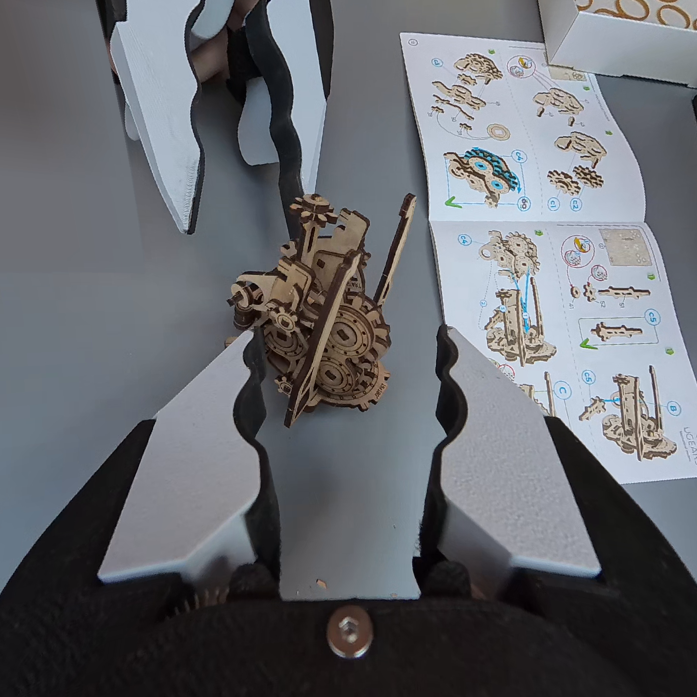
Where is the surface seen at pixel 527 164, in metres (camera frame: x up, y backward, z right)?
(0.112, -0.239, 0.110)

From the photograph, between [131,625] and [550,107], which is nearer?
[131,625]

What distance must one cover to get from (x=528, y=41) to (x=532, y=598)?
0.36 meters

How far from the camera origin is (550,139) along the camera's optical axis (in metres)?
0.25

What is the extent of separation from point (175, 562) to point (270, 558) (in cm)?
11.4

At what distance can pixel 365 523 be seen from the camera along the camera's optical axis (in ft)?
0.57

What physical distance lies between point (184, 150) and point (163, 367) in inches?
3.77

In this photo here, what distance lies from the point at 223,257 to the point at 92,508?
0.521ft

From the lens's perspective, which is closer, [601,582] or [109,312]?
[601,582]

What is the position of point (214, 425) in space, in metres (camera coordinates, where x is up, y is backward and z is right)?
(-0.018, -0.089, -0.031)

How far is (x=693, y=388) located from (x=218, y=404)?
25.1 cm

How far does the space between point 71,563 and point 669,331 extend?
28.1cm

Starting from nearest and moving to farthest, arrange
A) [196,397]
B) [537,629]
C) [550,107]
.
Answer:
[537,629] → [196,397] → [550,107]

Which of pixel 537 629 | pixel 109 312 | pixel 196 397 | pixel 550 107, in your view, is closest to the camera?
pixel 537 629

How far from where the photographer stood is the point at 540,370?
0.20 metres

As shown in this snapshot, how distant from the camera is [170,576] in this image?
60 mm

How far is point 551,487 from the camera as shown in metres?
0.07

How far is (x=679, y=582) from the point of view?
0.06 metres

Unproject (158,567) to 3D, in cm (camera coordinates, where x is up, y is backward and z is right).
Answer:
(-3.5, -6.1, -3.0)

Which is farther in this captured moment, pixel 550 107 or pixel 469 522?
pixel 550 107

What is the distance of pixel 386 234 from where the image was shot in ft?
0.73

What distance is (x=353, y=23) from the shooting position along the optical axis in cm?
27.3

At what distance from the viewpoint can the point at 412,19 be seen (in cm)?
28.1
